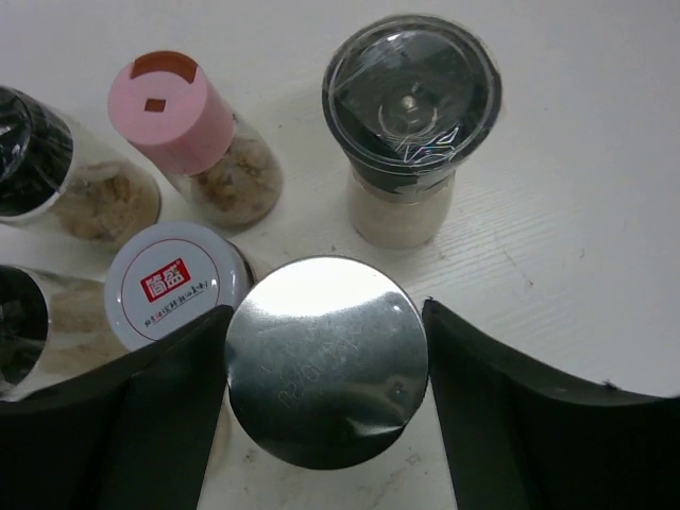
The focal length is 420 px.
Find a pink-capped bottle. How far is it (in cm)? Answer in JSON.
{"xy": [166, 108], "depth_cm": 18.0}
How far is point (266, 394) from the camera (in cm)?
10.9
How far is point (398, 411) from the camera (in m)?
0.107
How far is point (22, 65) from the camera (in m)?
0.322
